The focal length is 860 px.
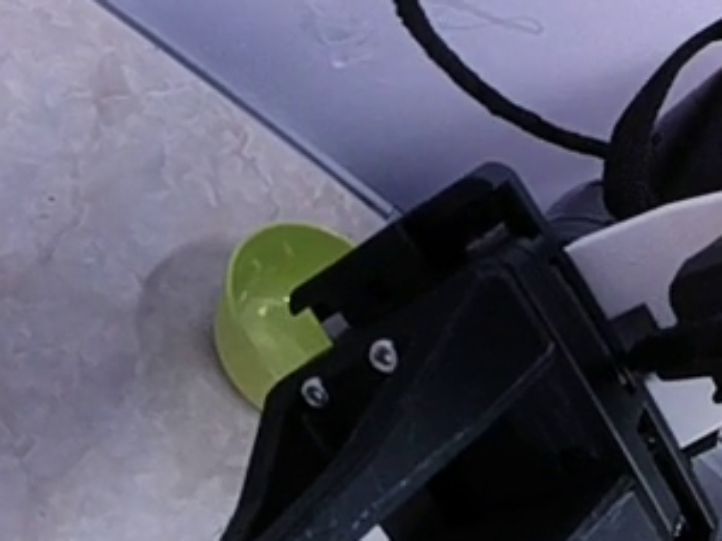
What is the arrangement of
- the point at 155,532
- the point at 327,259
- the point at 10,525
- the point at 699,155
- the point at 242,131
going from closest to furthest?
the point at 699,155, the point at 10,525, the point at 155,532, the point at 327,259, the point at 242,131

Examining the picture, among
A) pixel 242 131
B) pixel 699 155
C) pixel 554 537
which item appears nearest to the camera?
pixel 554 537

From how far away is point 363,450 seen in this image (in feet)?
0.431

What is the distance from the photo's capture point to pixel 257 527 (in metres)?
0.139

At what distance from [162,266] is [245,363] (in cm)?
8.3

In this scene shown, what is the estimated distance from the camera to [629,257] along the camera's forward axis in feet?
0.564

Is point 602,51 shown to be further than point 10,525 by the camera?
Yes

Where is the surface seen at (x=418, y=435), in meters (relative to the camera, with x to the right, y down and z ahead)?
(0.009, 0.026, 0.134)

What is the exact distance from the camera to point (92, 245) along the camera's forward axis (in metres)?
0.432

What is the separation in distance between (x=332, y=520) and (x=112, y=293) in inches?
12.73

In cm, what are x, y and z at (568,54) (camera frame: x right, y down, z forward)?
(14.2, -14.9, 56.4)

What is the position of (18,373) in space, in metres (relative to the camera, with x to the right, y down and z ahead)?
(-0.156, 0.045, 0.365)

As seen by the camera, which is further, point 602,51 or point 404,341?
point 602,51

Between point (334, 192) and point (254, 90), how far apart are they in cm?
13.6

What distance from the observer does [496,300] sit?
5.99 inches

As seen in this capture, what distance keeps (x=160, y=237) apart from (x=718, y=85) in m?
0.324

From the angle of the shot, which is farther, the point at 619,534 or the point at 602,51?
the point at 602,51

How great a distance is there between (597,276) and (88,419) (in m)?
0.271

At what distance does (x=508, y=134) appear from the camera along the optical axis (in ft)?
2.020

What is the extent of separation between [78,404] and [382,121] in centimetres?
34.8

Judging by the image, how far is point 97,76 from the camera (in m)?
0.506

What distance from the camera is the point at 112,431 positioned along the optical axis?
1.234ft

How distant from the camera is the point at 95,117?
48.6 centimetres
